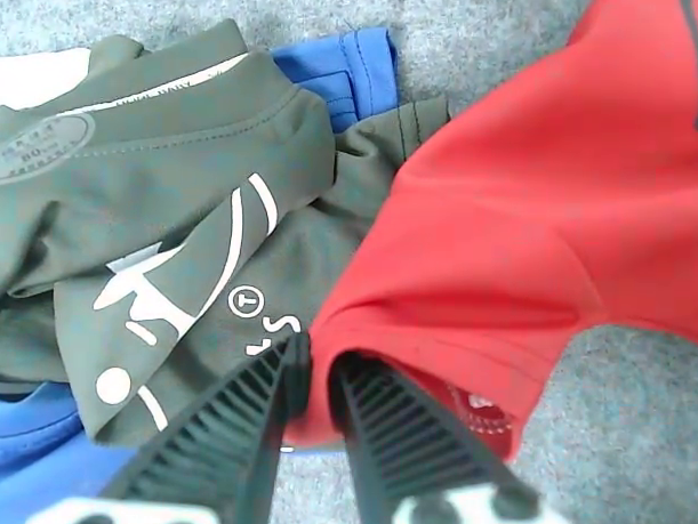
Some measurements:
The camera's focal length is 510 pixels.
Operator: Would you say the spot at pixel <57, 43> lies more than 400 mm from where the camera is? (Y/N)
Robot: N.
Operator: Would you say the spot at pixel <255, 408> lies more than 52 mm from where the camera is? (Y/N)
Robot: Y.
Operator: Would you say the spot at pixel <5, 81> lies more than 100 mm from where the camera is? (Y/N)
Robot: Y.
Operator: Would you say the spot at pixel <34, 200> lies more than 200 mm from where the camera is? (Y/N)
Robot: N.
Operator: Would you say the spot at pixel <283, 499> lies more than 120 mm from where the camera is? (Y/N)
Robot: Y.
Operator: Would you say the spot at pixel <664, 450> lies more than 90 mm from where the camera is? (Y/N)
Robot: Y.
